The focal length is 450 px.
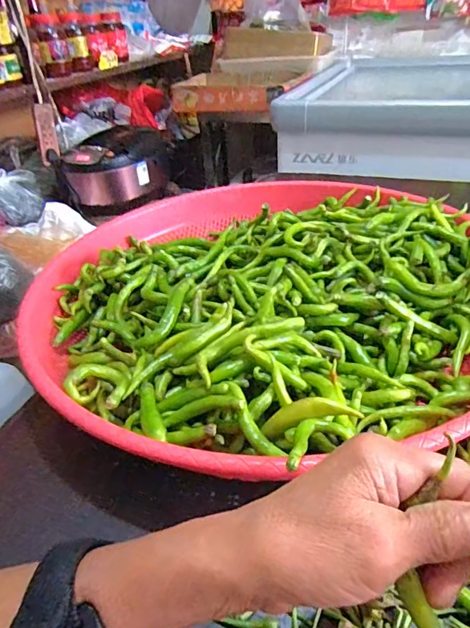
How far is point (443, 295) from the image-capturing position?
439 millimetres

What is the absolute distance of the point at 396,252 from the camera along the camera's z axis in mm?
471

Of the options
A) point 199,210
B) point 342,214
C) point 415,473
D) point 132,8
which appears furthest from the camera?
point 132,8

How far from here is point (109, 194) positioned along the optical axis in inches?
51.96

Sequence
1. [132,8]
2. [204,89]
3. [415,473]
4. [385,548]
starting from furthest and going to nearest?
[132,8]
[204,89]
[415,473]
[385,548]

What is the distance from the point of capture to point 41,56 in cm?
127.6

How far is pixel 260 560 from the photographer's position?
0.546 ft

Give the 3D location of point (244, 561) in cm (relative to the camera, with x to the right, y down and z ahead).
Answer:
(0.3, 9.3, 16.8)

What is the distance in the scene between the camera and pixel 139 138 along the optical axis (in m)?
1.378

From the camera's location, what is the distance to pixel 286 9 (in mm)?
1712

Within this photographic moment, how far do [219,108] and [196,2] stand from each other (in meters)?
0.729

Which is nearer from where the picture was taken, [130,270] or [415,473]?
[415,473]

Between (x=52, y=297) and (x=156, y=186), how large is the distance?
96.4 centimetres

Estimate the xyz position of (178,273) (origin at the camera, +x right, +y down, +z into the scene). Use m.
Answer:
(-0.063, -0.045, 0.502)

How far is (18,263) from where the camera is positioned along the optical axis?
1028mm

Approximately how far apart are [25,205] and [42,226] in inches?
8.06

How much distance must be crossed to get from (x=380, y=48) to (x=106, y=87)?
1117 millimetres

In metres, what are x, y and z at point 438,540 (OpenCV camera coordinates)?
(0.076, 0.085, 0.168)

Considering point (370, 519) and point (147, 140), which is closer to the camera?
point (370, 519)

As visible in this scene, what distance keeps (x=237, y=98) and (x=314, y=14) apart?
0.673 meters

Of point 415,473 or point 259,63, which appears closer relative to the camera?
point 415,473

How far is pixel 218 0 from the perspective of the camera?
191.6cm

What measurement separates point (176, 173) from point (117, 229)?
1437 millimetres
